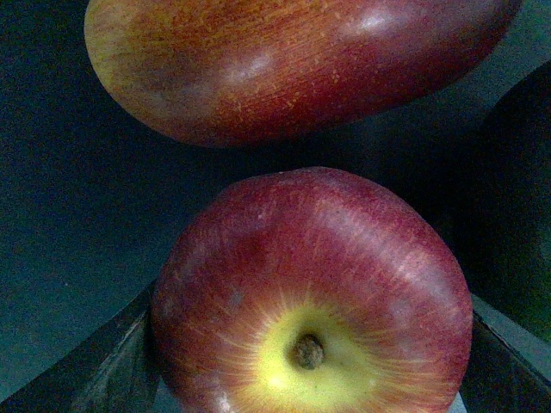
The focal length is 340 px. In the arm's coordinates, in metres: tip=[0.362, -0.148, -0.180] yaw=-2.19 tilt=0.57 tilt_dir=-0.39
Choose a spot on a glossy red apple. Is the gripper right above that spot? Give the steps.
Glossy red apple: pixel (308, 296)
Going straight down, the gripper lands at: (302, 287)
Error right in the picture ≈ 0.004 m
Error up in the picture ≈ 0.005 m, ignoring height (the point only appears below the landing spot because of the viewpoint)
Picture right, in the arm's axes = (cos(yaw), sin(yaw)) = (cos(-2.19), sin(-2.19)) = (-0.580, -0.814)
Picture up, in the arm's axes = (-sin(yaw), cos(yaw)) = (0.814, -0.580)
Move = error right * picture right + error up * picture up = 0.004 * (-0.580, -0.814) + 0.005 * (0.814, -0.580) = (0.002, -0.006) m
Target = tip + move = (0.362, -0.148) + (0.002, -0.006) = (0.364, -0.154) m
Length of the move = sqrt(0.002^2 + (-0.006)^2) = 0.006 m
Lined up (within 0.02 m)? 0.006 < 0.02, so yes
